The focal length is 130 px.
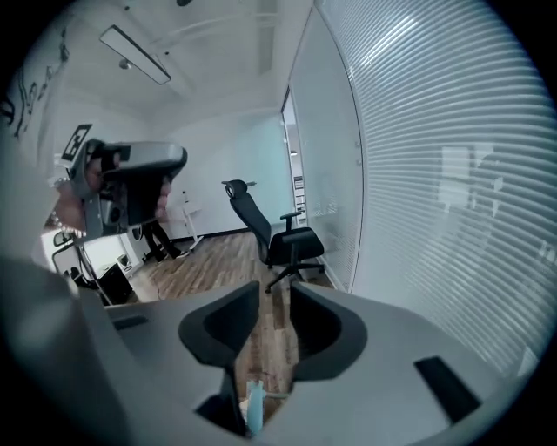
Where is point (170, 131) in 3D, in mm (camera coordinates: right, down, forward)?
(-2420, -1957, 2081)

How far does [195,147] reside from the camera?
2275 mm

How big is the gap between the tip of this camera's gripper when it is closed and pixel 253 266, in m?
1.784

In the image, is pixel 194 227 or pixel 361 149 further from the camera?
pixel 194 227

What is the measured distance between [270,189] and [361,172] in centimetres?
217.1

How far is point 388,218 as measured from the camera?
0.509m

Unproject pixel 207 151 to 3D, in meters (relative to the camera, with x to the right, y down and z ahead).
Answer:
(-1.471, -1.418, 2.329)

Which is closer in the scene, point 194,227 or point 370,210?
point 370,210

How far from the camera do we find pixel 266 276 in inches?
60.22

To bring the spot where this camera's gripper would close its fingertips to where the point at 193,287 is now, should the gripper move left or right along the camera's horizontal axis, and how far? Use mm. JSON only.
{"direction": "left", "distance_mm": 1083}

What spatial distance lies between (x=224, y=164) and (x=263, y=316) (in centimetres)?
263.7

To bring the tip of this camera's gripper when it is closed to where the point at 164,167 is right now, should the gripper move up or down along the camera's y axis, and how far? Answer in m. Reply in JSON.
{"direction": "up", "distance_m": 0.113}

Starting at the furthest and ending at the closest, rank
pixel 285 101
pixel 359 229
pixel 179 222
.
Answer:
pixel 179 222 → pixel 285 101 → pixel 359 229

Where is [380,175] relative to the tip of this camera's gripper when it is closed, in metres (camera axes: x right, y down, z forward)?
(0.486, -0.263, 0.404)

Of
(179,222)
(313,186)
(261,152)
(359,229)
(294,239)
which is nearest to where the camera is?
(359,229)

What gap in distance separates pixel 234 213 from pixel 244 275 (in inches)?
61.44

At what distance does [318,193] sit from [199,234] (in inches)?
111.57

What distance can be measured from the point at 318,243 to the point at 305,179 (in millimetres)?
917

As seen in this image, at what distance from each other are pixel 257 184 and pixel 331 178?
1.879m

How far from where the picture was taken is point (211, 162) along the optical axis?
7.897 ft

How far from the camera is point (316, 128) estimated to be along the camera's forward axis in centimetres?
103.5

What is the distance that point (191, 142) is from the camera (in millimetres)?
2229

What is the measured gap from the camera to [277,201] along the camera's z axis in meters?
2.767

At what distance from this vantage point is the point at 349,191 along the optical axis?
79.2 centimetres

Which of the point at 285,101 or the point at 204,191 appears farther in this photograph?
the point at 204,191

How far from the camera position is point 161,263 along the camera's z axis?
1.980 meters

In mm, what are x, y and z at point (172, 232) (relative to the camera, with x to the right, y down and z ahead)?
(-2695, 310, 2792)
